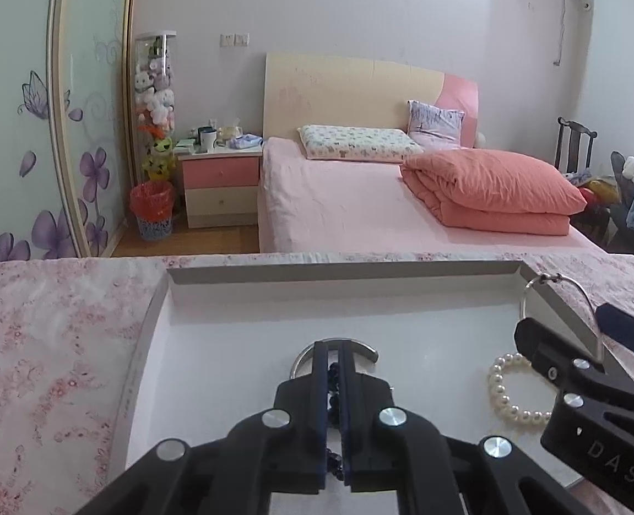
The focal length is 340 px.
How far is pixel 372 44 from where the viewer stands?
182.8 cm

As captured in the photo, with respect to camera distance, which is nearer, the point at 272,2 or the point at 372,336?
the point at 372,336

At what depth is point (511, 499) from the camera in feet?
0.143

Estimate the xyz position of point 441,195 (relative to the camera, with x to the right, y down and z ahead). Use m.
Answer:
(0.464, -0.237, 1.197)

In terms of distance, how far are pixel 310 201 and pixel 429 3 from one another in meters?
1.746

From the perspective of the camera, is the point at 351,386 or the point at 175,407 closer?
the point at 351,386

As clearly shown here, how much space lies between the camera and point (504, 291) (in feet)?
0.943

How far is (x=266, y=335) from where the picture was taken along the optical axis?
23.3cm

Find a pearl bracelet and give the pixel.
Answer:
(503, 397)

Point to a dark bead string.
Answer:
(333, 389)

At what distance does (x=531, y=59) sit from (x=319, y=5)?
172.0cm

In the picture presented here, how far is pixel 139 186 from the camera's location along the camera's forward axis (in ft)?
5.694

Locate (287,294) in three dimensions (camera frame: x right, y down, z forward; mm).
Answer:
(-22, 29, 258)

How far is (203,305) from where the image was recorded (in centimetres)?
24.5

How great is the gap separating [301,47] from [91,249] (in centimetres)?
163.7

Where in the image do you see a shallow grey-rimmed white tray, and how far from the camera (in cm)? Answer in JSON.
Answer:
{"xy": [333, 273], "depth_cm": 26.3}

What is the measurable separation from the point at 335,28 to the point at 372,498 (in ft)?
7.315

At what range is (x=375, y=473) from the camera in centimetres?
6.3

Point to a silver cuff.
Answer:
(361,347)

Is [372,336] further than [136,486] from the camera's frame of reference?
Yes

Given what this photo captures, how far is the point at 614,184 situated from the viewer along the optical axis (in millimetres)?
1471
